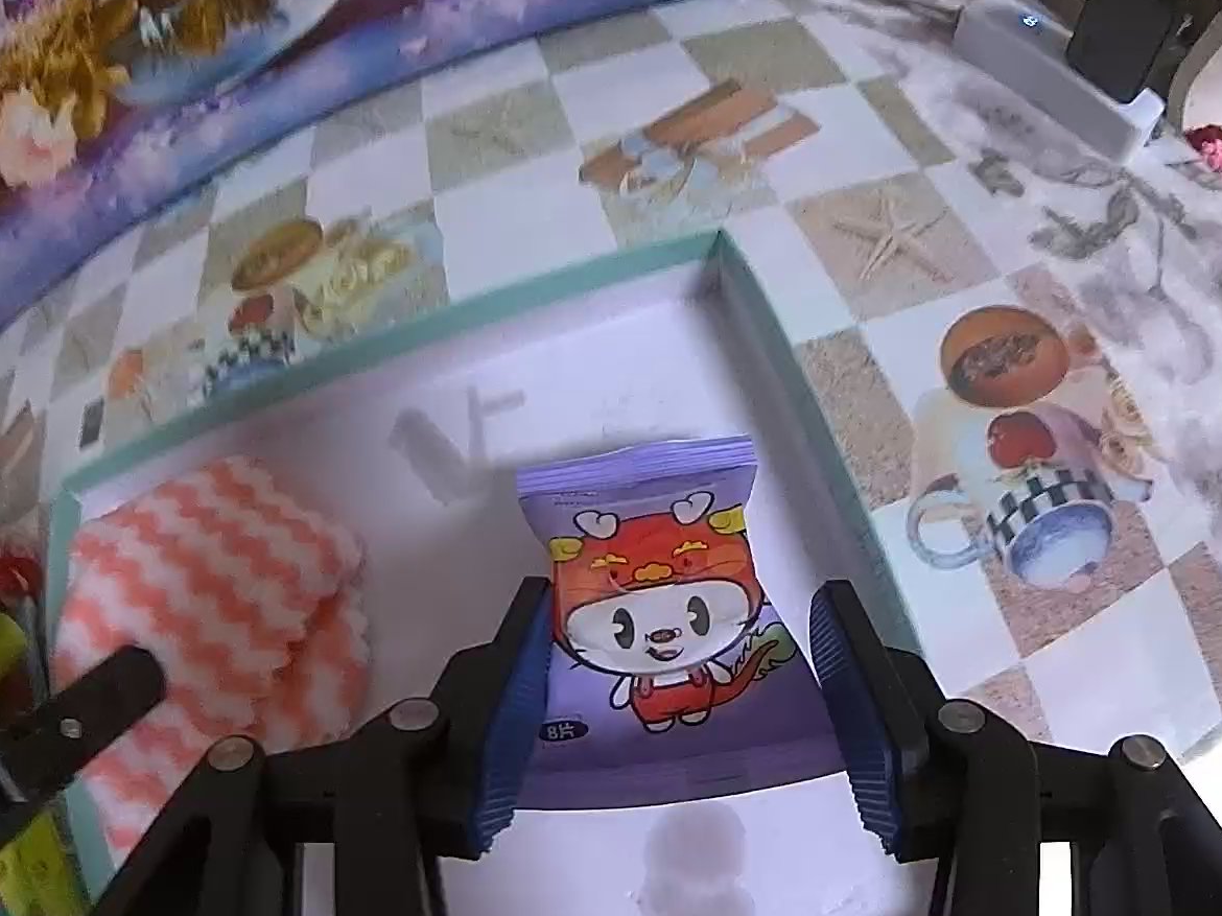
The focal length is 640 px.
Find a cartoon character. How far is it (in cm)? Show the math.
Pixel: (653, 594)
Edge pixels: (563, 647), (754, 574)
Size in the image = √((754 - 563)² + (647 - 574)²) = 204 px
True size ≈ 3.8 cm
Distance from the camera = focal length × true size / size in the image = 640 × 3.8 / 204 = 11.9 cm
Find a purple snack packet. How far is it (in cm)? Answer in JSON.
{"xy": [681, 689], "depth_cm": 10.4}
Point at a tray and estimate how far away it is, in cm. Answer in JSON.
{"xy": [751, 915], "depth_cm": 13.6}
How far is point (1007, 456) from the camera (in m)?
0.189
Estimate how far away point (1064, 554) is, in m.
0.174
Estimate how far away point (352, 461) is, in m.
0.200
